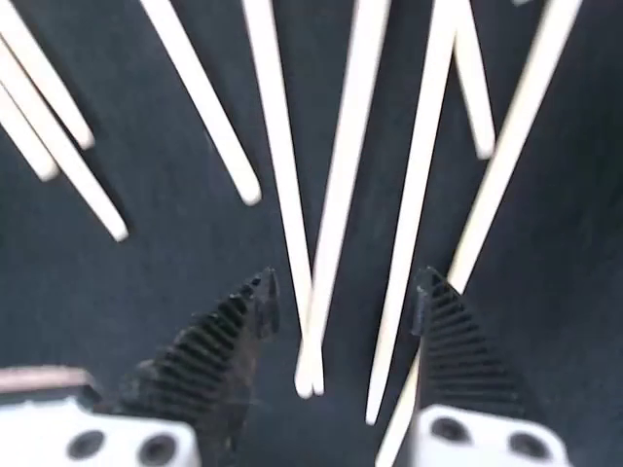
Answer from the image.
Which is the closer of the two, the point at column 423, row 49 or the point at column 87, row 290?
the point at column 423, row 49

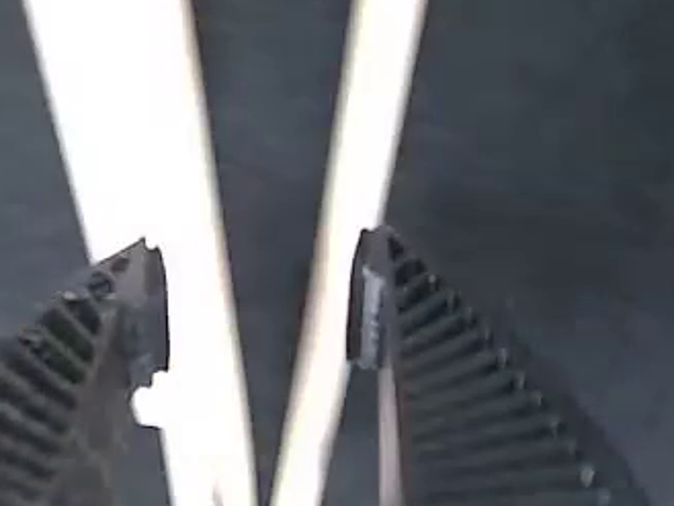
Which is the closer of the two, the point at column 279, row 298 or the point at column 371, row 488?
the point at column 279, row 298

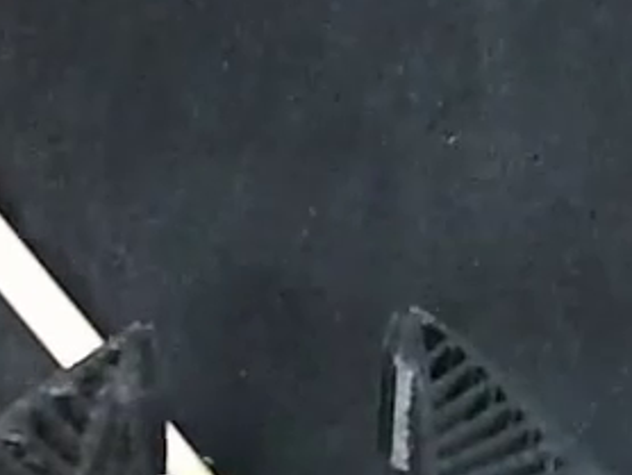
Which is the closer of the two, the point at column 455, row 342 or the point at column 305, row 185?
the point at column 455, row 342

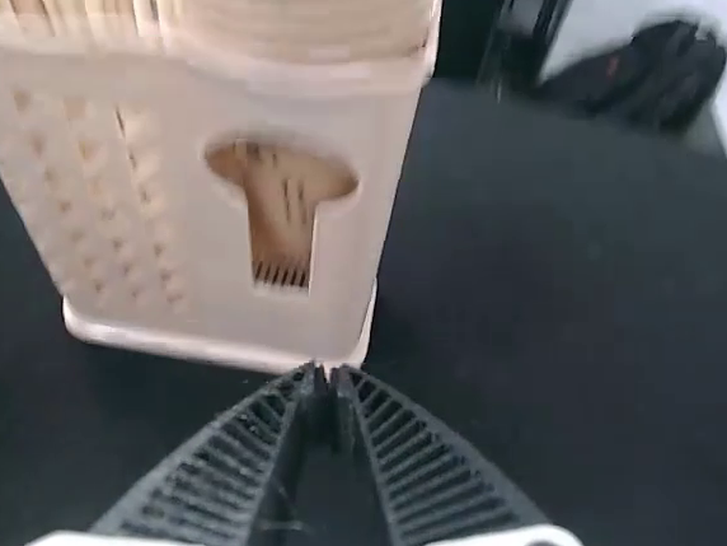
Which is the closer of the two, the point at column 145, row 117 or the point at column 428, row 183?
the point at column 145, row 117

